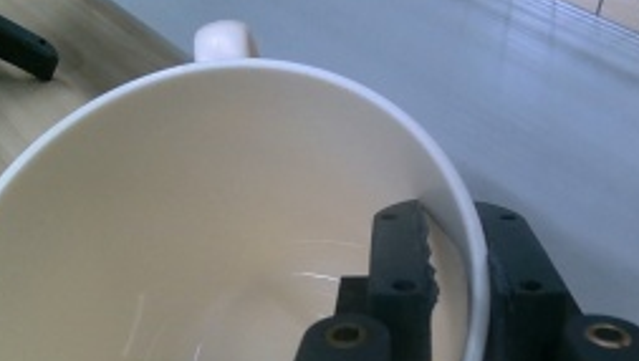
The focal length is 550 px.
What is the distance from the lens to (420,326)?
0.245ft

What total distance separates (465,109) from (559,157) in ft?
0.16

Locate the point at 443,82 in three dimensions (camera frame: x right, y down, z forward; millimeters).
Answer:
(60, -47, 260)

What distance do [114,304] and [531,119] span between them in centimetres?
17.9

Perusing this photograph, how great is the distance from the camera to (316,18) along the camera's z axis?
1.008 ft

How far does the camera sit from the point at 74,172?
0.13 metres

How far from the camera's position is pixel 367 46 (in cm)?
28.6

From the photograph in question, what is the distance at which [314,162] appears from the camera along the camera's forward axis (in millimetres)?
161

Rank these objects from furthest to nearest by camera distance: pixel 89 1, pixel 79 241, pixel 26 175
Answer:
pixel 89 1 > pixel 79 241 > pixel 26 175

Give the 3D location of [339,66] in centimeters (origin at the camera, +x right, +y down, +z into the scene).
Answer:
(1.1, -5.6, 28.0)

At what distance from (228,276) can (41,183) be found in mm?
77

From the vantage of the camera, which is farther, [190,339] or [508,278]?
[190,339]

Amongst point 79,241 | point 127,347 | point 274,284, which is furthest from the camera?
point 274,284

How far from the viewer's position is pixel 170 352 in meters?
0.18

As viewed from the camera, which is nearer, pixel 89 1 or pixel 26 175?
pixel 26 175

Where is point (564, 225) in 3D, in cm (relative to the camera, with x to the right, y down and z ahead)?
(9.4, 1.7, 19.9)

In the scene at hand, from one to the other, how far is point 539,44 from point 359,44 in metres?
0.09

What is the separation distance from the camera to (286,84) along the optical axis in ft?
0.44

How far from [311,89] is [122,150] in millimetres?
49

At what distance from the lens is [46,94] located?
0.33m

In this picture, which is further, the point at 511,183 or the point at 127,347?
the point at 511,183

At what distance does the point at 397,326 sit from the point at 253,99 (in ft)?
0.27

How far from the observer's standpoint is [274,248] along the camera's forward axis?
18.7 centimetres
